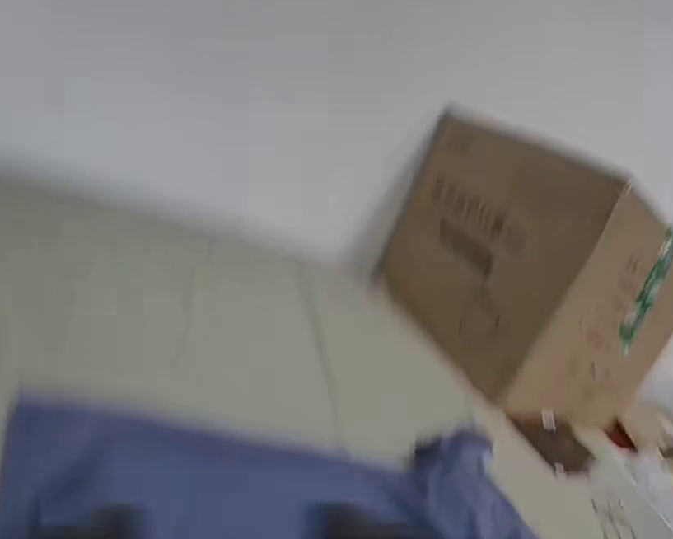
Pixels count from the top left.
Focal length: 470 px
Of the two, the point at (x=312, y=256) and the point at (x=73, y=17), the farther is the point at (x=312, y=256).
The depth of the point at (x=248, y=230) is 1.18 meters.
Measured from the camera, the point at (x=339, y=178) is 1.22 meters away.
